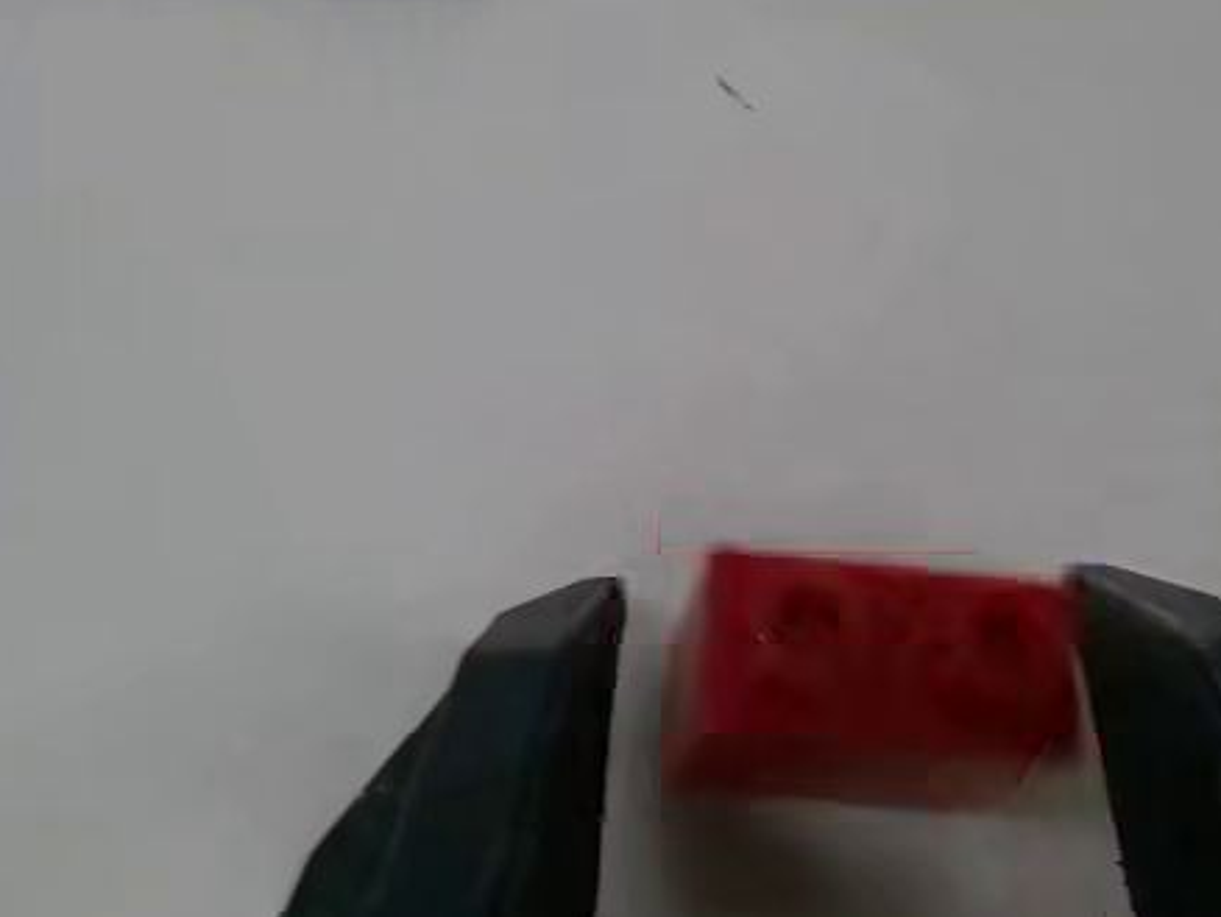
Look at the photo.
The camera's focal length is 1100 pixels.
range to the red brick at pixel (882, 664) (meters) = 0.094
